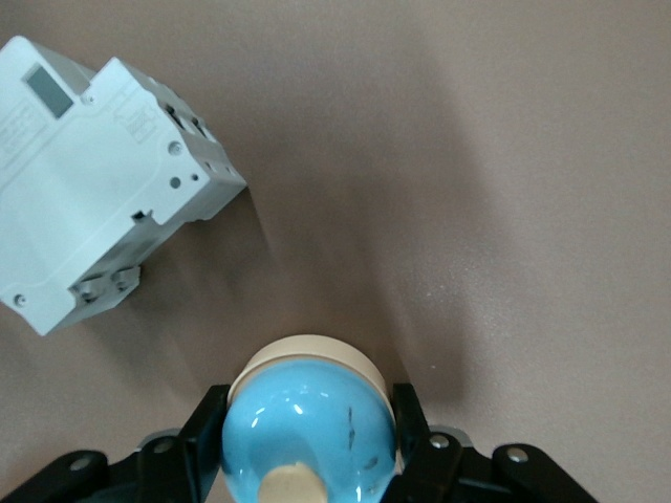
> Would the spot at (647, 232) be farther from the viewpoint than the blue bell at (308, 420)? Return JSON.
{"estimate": true}
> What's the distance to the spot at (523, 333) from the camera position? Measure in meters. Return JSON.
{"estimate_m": 0.144}
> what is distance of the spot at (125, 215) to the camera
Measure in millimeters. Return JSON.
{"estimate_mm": 114}
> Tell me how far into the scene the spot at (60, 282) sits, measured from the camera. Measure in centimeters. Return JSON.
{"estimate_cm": 11.8}
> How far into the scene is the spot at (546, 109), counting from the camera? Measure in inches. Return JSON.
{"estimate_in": 5.3}
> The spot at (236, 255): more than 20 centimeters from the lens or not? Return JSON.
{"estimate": false}
